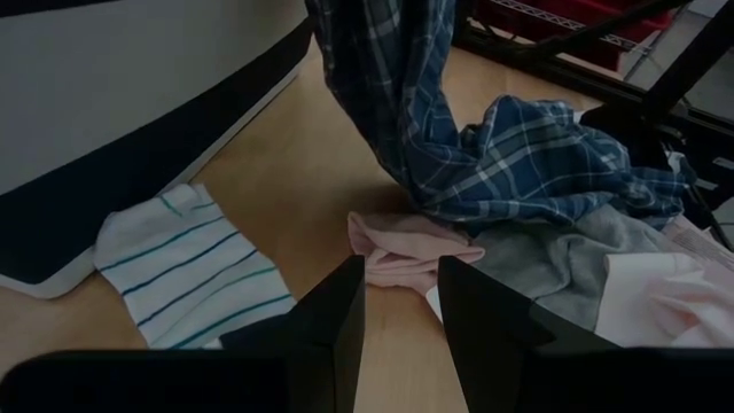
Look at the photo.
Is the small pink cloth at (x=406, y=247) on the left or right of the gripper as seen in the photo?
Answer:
From what I can see, right.
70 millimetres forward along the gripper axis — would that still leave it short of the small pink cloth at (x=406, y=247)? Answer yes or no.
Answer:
Yes
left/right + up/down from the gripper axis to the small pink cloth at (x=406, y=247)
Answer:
It's 14 millimetres right and 55 millimetres down in the gripper's frame.
